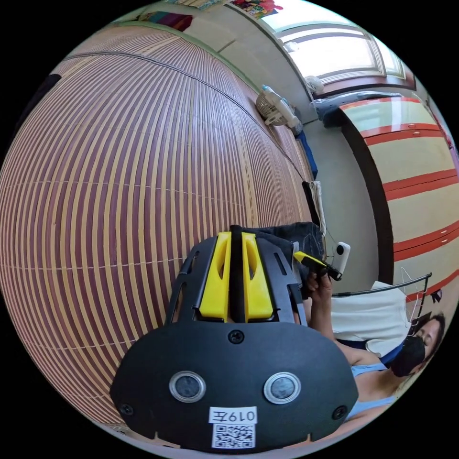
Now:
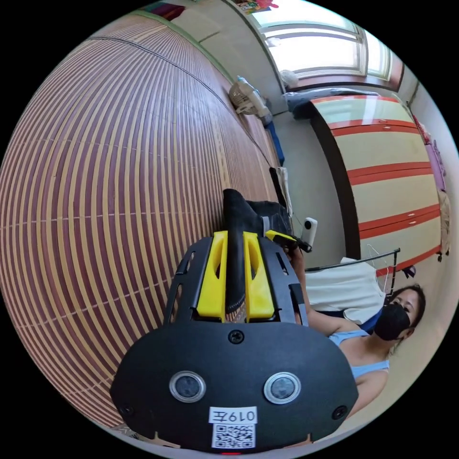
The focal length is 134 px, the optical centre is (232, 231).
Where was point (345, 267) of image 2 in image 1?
[376, 294]
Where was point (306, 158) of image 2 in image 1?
[340, 170]
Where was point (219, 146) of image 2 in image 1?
[245, 166]
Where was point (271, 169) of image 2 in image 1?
[304, 183]
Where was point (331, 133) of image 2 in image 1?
[364, 142]
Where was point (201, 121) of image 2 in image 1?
[223, 138]
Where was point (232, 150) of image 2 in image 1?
[261, 169]
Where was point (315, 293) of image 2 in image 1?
[341, 321]
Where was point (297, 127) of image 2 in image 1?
[329, 137]
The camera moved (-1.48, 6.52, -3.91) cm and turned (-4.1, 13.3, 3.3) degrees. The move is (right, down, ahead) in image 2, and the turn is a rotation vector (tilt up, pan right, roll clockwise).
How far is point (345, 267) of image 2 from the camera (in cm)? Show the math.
Same point in image 1: (376, 294)
Lens distortion: too large to triangulate
Depth by eye ≈ 96.0 cm
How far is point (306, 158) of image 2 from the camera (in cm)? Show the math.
Same point in image 1: (340, 170)
Lens distortion: too large to triangulate
Depth by eye ≈ 188.4 cm
